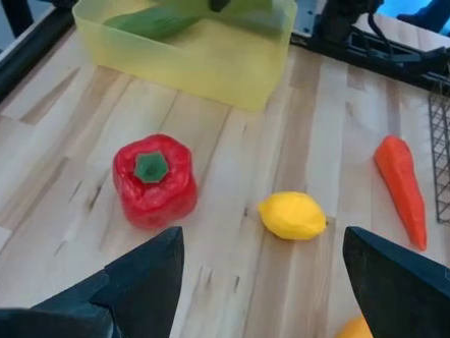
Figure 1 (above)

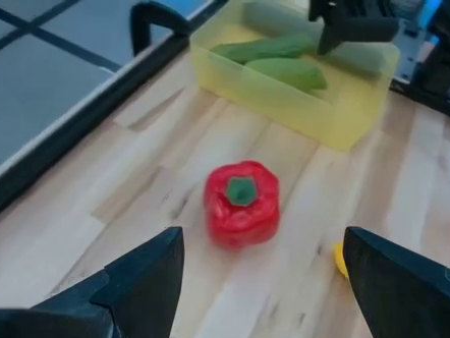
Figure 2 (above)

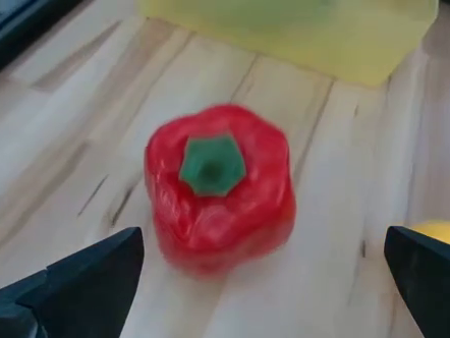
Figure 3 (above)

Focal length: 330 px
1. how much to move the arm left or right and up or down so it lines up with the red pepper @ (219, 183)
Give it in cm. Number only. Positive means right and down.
(-1.7, -0.9)
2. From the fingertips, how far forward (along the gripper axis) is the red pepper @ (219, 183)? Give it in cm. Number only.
3.6
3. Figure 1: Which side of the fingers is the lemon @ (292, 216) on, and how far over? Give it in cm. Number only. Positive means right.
4.6
